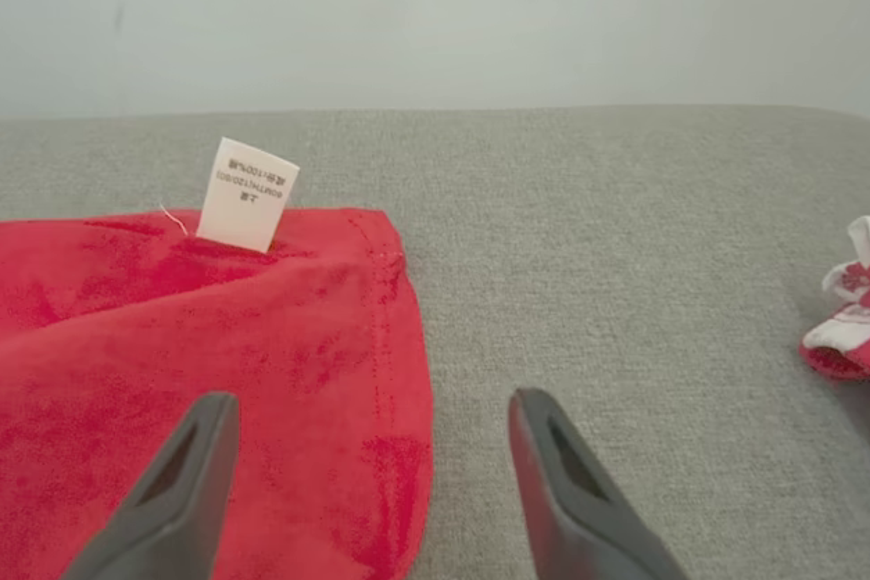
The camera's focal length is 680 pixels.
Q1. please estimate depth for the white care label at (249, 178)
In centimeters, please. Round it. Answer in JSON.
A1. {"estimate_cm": 21}

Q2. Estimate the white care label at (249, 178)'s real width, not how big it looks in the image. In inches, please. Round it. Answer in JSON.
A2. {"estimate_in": 1}

